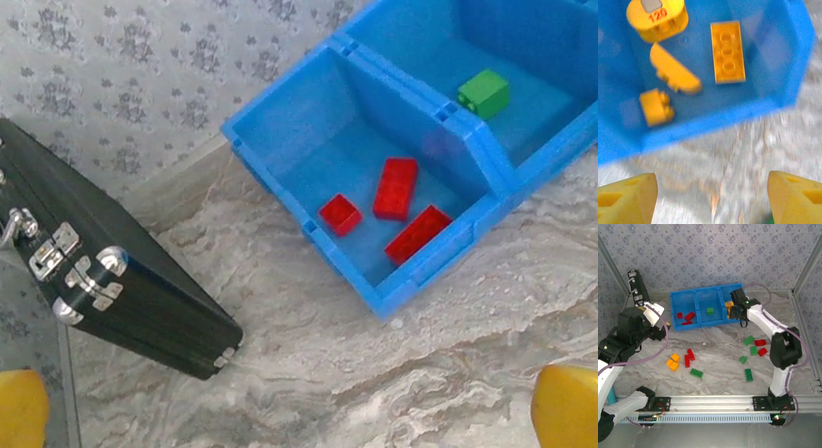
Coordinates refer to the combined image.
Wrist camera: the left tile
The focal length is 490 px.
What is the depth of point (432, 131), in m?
0.427
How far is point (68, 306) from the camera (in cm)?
32.9
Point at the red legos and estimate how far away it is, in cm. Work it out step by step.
Position in the image: (394, 188)
Endpoints: (378, 183), (413, 192)
Size in the image = sqrt((413 - 378)^2 + (192 - 183)^2) = 36 px
Real size ≈ 3.6 cm
Depth = focal length * real size / size in the image = 490 * 3.6 / 36 = 49.0 cm
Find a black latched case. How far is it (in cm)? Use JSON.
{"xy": [94, 266], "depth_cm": 33.3}
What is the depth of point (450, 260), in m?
0.431
